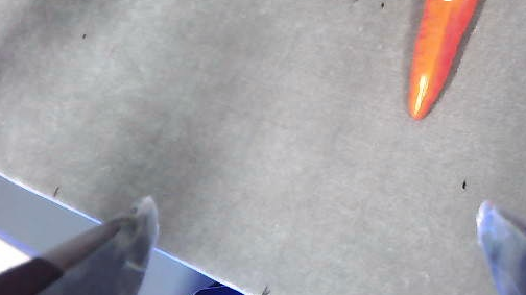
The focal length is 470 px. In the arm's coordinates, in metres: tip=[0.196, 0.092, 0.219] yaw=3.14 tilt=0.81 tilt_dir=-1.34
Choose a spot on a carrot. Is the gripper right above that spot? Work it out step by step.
Carrot: pixel (448, 23)
Where the gripper would land: (389, 282)
Gap right in the image ≈ 0.056 m
Gap up in the image ≈ 0.178 m
Image right, in the arm's axes = (cos(yaw), sin(yaw)) = (cos(3.14), sin(3.14)) = (-1.000, 0.002)
Image up, in the arm's axes = (-sin(yaw), cos(yaw)) = (-0.002, -1.000)
Move = gap right × image right + gap up × image up = 0.056 × (-1.000, 0.002) + 0.178 × (-0.002, -1.000) = (-0.056, -0.178) m
New position = tip + move = (0.196, 0.092) + (-0.056, -0.178) = (0.140, -0.086) m
Distance to move = √((-0.056)² + (-0.178)²) = 0.187 m
Lined up (within 0.02 m)? 0.187 ≥ 0.02, so no
